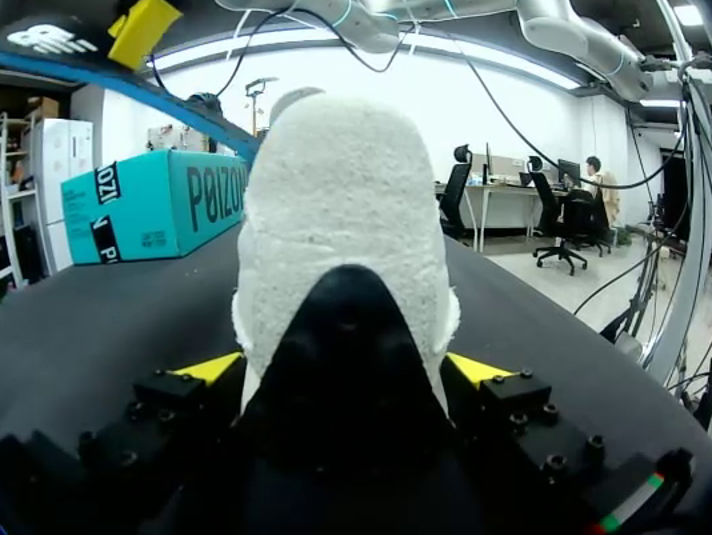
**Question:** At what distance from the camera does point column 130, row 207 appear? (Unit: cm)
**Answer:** Its depth is about 30.7cm.

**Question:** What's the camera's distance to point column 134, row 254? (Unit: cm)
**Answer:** That's 33.1cm.

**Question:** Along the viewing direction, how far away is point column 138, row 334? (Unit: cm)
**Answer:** Approximately 16.1cm.

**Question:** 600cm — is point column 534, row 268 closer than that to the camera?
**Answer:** Yes

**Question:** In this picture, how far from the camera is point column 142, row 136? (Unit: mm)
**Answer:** About 2647mm from the camera.

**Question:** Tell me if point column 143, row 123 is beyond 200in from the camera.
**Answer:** No

